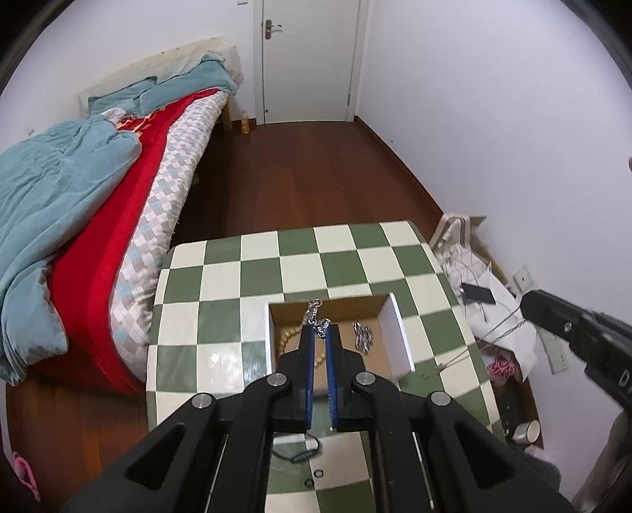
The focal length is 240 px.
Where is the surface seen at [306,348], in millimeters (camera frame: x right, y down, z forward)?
(-6, 39, 113)

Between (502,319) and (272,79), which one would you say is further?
(272,79)

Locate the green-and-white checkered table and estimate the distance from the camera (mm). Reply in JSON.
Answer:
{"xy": [221, 276], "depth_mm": 413}

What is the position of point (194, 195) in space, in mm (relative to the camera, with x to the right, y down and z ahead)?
(-719, -417, 1232)

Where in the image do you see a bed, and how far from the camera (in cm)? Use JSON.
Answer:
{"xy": [118, 197], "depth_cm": 47.5}

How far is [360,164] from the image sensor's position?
1.530m

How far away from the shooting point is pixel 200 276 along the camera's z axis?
40.9cm

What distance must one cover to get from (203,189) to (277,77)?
3.979 feet

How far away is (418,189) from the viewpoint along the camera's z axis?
4.368ft

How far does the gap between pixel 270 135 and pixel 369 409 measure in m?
2.068

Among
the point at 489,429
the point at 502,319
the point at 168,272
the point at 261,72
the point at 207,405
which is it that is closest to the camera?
the point at 207,405

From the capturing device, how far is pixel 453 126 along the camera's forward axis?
0.900 meters

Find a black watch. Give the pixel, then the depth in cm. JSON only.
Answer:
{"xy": [301, 455], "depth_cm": 22.7}

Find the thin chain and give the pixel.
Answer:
(511, 330)

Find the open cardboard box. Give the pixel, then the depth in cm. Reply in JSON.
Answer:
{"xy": [399, 336], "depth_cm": 30.3}

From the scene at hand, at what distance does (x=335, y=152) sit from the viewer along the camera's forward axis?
160.7 cm

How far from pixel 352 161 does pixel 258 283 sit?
4.616 feet

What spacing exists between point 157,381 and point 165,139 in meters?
0.856

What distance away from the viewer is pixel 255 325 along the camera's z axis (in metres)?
0.363

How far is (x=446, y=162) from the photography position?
103.6cm

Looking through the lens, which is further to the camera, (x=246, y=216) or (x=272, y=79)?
(x=272, y=79)

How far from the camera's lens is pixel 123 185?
507 millimetres

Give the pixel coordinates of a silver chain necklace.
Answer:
(311, 315)
